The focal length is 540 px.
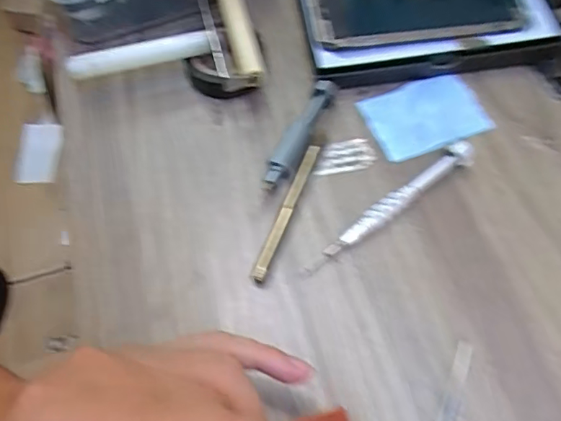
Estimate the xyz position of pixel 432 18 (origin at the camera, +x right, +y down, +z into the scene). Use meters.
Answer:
(0.116, -0.147, 0.412)

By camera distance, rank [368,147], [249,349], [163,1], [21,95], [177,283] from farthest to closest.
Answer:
[21,95] > [163,1] > [368,147] > [177,283] > [249,349]

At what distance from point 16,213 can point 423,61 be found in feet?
3.595

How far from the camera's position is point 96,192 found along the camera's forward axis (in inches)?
13.57

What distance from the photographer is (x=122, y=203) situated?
341 mm

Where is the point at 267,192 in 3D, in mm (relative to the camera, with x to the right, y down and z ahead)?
(-8, -11, 335)

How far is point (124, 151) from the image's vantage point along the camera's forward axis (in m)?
0.365

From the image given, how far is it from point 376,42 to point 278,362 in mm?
239

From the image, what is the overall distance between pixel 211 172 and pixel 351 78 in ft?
0.377

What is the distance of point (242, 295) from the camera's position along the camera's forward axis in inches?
12.21

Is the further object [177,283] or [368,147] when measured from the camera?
[368,147]

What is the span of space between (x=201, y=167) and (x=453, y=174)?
0.524 ft

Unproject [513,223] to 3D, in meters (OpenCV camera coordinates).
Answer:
(0.141, 0.008, 0.328)

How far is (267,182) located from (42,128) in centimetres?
106.7

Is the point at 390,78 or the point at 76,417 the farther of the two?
the point at 390,78

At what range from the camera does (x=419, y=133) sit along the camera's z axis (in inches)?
14.06

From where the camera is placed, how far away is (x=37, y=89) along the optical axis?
129.0 centimetres

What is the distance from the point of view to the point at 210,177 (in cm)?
34.6

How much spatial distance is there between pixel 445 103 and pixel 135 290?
23.3cm

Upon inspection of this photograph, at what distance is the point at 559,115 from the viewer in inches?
14.12

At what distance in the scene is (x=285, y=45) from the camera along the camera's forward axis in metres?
0.400

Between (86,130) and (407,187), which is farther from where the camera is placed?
(86,130)

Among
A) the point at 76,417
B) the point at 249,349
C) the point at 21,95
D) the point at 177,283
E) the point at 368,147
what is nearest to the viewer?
the point at 76,417
